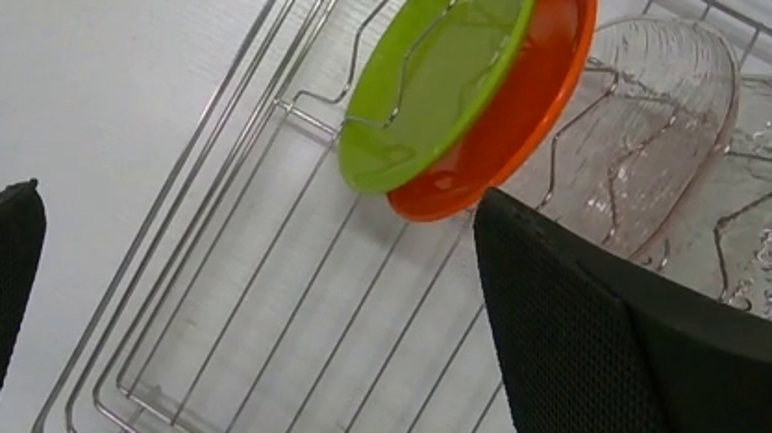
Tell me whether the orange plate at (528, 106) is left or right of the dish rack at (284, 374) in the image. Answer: Right
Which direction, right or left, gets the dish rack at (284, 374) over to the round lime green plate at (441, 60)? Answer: Right
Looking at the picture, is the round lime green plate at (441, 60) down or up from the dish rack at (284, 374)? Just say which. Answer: Up
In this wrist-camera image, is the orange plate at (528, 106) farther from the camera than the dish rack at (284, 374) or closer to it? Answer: Closer
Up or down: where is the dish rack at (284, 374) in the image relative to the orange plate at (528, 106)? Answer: Down
